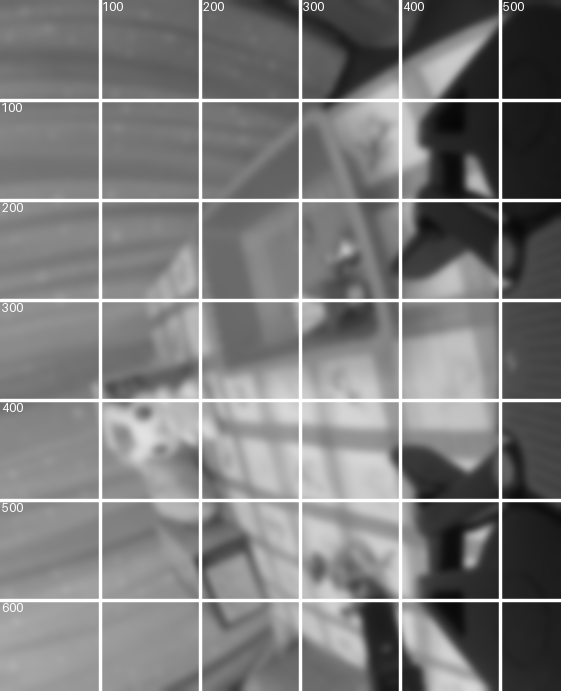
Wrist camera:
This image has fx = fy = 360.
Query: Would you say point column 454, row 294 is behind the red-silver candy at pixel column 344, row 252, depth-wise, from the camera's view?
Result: Nope.
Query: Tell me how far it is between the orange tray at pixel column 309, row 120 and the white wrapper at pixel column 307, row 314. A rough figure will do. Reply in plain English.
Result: Straight-line distance, the orange tray at pixel column 309, row 120 to the white wrapper at pixel column 307, row 314: 20 cm.
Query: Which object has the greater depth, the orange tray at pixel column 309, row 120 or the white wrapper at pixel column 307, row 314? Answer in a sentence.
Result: Checking the orange tray at pixel column 309, row 120 against the white wrapper at pixel column 307, row 314, the farther from the camera turns out to be the white wrapper.
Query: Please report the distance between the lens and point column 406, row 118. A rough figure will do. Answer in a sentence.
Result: Looking through the camera, point column 406, row 118 is about 27 cm away.
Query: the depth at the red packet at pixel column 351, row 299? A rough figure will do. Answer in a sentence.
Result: The estimated depth of the red packet at pixel column 351, row 299 from the camera is 32 cm.
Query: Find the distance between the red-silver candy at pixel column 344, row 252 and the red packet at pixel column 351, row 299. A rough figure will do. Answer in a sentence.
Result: The real-world distance between the red-silver candy at pixel column 344, row 252 and the red packet at pixel column 351, row 299 is approximately 5 cm.
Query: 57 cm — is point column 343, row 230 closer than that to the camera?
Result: Yep.
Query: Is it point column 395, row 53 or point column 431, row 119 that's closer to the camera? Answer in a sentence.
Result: Between point column 395, row 53 and point column 431, row 119, the lens is nearest to point column 431, row 119.
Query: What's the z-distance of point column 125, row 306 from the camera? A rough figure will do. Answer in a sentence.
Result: From the lens, point column 125, row 306 is about 86 cm away.
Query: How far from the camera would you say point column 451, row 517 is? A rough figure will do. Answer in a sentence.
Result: Point column 451, row 517 appears at a camera distance of 7 cm.
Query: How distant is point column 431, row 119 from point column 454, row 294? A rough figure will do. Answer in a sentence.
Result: The distance separating point column 454, row 294 and point column 431, row 119 is roughly 23 cm.
